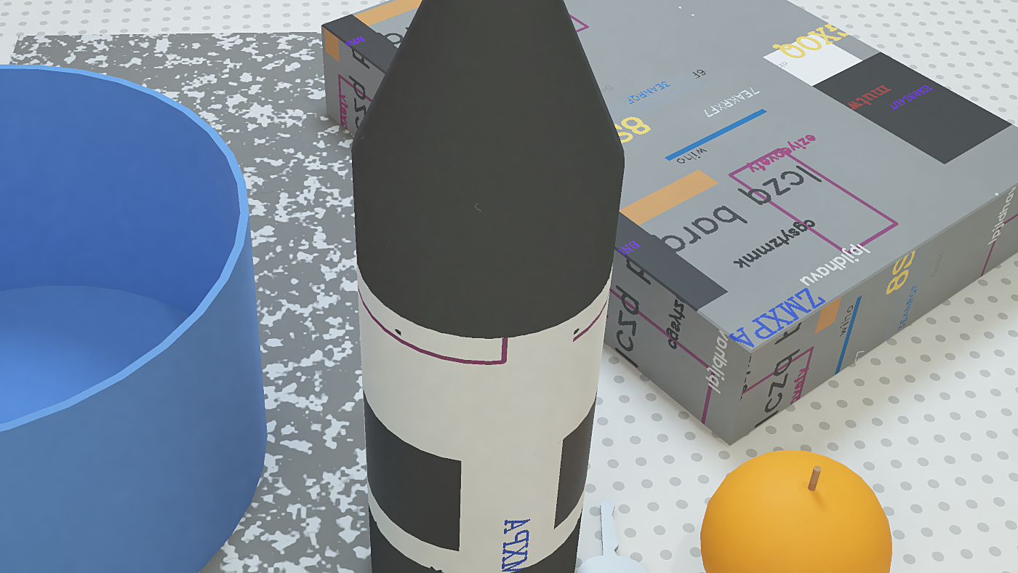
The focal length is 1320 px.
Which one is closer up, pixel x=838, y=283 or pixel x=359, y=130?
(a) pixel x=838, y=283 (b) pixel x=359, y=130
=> (b)
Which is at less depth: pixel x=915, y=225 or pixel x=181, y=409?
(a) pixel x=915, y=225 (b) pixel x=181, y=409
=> (b)
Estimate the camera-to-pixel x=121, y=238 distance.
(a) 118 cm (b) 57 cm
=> (b)
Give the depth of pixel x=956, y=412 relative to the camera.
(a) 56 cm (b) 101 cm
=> (a)
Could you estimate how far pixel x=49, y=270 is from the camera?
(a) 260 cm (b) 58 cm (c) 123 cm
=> (b)
